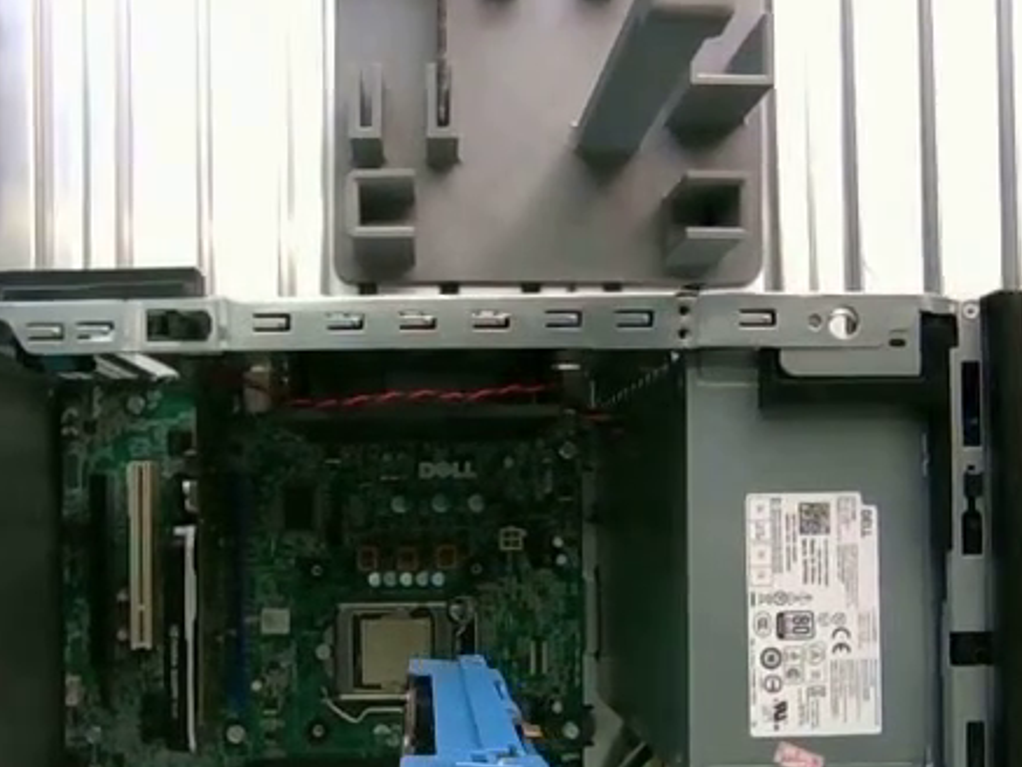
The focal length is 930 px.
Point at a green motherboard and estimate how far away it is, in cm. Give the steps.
Pixel: (260, 581)
Edge pixels: (66, 643), (585, 643)
Size in the image = 585 - 66 = 519 px
True size ≈ 24.3 cm
Depth = focal length * true size / size in the image = 930 * 24.3 / 519 = 43.5 cm
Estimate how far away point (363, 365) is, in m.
0.29
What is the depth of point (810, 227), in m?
0.45
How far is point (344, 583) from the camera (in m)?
0.43
